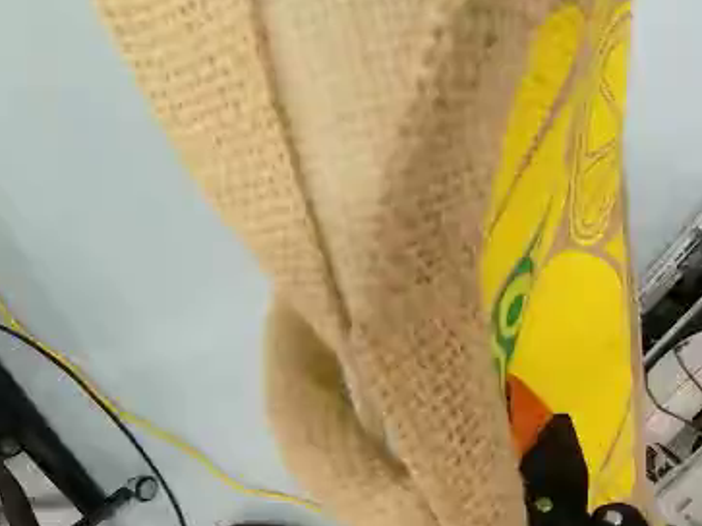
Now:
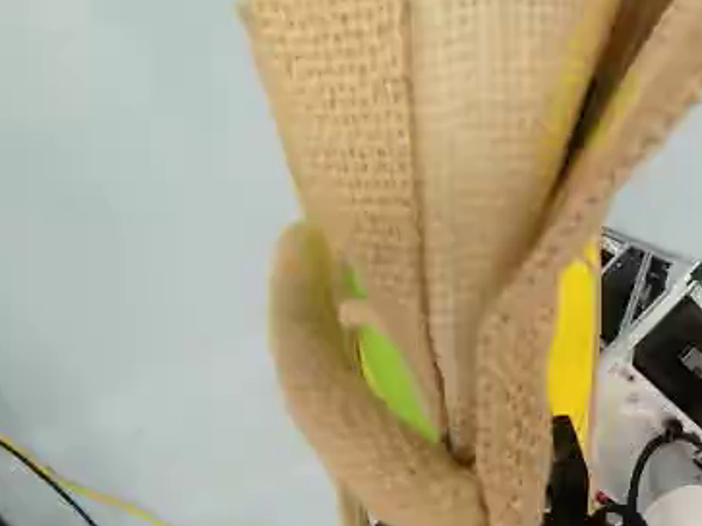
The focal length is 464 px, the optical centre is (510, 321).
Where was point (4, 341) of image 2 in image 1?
[60, 254]
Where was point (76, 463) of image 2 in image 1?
[131, 392]
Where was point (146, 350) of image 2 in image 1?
[196, 275]
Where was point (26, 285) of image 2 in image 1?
[78, 192]
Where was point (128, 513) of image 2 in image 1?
[181, 451]
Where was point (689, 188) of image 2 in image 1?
out of view
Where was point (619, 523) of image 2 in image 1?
on the gripper
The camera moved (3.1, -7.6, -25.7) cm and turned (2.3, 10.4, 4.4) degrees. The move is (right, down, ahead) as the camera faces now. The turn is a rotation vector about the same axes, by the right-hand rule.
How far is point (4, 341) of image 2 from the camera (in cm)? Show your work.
Same point in image 1: (60, 254)
Lens distortion: too large to triangulate
Estimated depth ≈ 108.0 cm
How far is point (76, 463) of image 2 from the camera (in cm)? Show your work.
Same point in image 1: (131, 392)
Lens distortion: too large to triangulate
Estimated depth ≈ 120.4 cm
